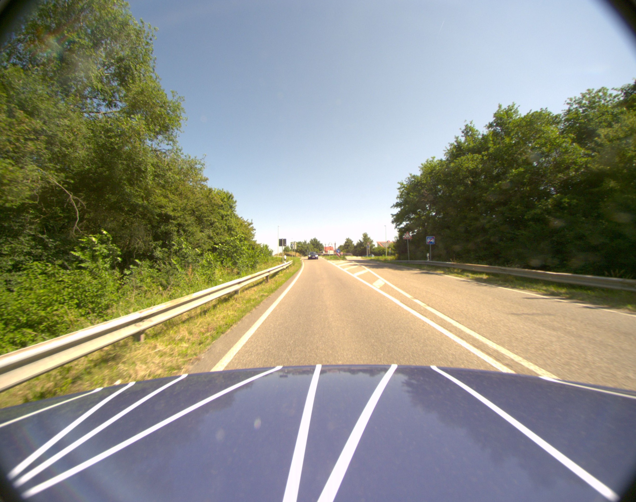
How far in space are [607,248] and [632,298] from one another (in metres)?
6.00

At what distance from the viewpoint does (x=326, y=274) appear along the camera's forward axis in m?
15.3

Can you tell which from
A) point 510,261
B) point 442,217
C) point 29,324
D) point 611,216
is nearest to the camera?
point 29,324

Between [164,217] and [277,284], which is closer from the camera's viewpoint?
[277,284]

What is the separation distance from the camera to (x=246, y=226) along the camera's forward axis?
2765 centimetres

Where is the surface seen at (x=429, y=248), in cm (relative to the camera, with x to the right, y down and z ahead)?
(1418, -61, 2876)

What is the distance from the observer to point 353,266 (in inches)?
837

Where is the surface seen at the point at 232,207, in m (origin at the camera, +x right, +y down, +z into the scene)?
(-9.16, -4.94, 23.73)

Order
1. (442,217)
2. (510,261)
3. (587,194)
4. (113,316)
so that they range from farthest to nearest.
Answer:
(442,217), (510,261), (587,194), (113,316)

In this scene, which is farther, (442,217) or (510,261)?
(442,217)

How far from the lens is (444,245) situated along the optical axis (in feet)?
73.6

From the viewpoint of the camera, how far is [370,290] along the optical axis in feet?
29.1

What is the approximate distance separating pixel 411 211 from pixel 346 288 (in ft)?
81.0

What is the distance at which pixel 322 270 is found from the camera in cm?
1805

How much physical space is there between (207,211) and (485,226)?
2139 centimetres

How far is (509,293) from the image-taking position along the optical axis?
7.92 m

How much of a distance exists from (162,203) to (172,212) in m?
1.71

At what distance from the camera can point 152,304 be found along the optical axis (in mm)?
7309

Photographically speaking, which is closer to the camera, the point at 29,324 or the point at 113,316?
the point at 29,324

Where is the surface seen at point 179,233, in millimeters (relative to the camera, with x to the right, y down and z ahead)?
(-10105, -1407, 16174)

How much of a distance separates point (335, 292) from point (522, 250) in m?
12.8

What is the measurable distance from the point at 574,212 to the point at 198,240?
75.5 feet

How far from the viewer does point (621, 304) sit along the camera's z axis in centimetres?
583
